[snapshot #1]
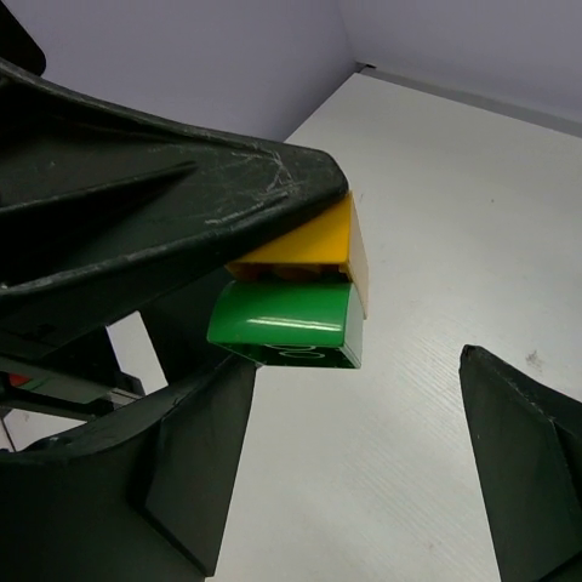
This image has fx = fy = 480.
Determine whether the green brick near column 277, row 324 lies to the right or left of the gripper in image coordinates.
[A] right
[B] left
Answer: B
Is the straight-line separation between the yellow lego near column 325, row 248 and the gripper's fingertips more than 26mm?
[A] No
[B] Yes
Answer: B
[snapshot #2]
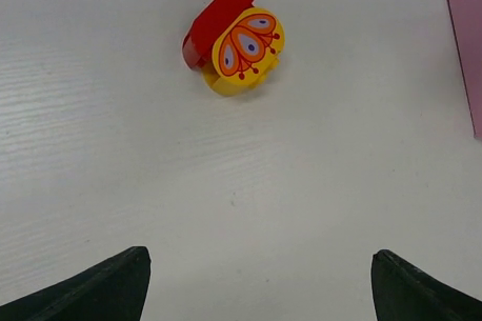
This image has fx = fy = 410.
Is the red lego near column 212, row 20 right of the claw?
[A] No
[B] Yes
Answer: A
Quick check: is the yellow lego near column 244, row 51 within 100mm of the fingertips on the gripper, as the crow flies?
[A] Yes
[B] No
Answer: B
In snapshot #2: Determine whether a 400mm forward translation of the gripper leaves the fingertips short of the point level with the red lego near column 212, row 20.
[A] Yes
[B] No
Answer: B
